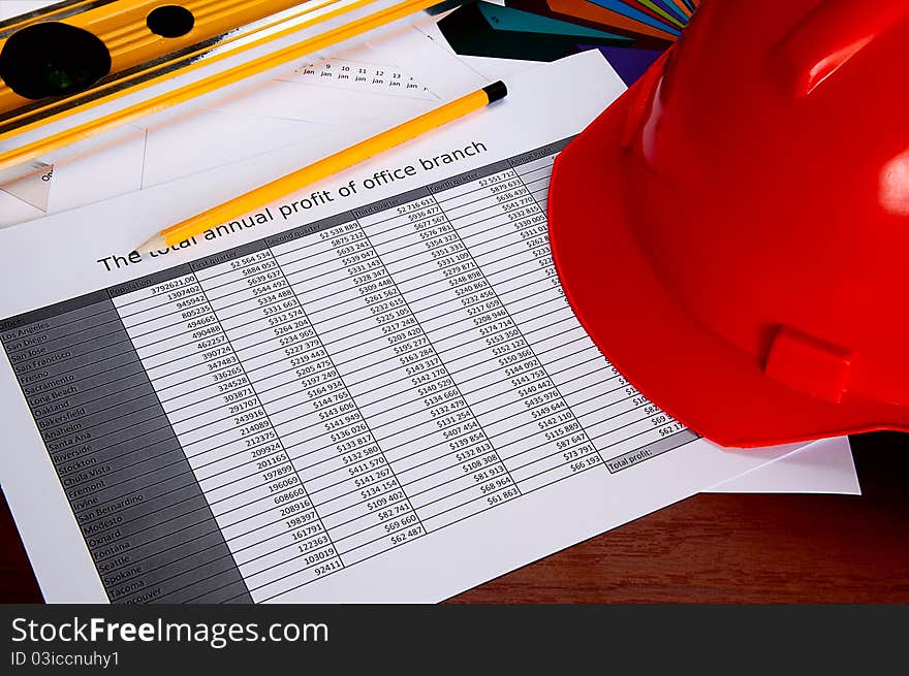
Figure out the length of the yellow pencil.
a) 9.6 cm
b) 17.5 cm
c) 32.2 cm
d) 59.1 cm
b
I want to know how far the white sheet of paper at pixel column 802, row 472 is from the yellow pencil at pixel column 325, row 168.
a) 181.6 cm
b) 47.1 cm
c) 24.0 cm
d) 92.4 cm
c
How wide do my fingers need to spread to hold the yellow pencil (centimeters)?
0.7 cm.
